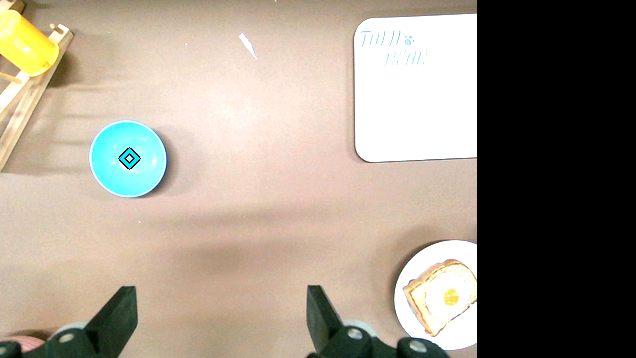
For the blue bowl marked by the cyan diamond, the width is 131 mm.
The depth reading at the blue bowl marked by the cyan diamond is 544 mm.
